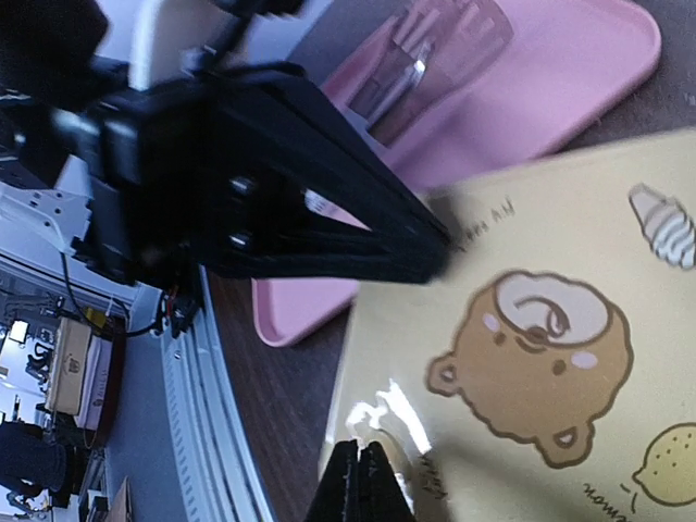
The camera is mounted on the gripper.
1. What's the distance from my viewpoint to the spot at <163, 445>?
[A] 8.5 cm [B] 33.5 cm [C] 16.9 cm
[B] 33.5 cm
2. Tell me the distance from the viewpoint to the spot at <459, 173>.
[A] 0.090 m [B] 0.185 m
[B] 0.185 m
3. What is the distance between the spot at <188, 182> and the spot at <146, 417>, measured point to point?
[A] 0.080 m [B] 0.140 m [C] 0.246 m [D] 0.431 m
[D] 0.431 m
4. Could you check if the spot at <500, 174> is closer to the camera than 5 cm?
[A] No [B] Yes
[A] No
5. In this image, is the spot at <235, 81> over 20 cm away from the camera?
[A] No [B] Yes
[A] No
